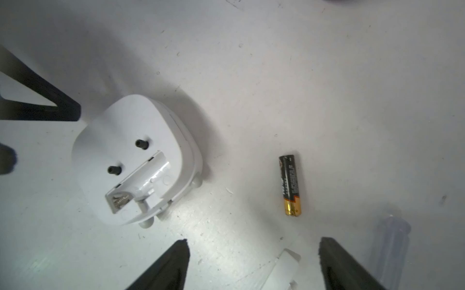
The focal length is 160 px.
**Question:** How far should you strafe to line up with the alarm @ (130, 160) (millimetres)? Number only. Use signs: + is right.
**Answer:** -91

**Question:** Which side of the fingers is the battery @ (290, 185) on, and how far over (millimetres)? Number only. Use signs: + is right.
**Answer:** 41

**Question:** How far must you still advance to be level with the alarm @ (130, 160) (millimetres)? Number only.
**Answer:** 51

**Question:** If the hand keeps moving straight where it points, how far until the fingertips are level with the battery @ (290, 185) (millimetres)? Number only.
**Answer:** 51

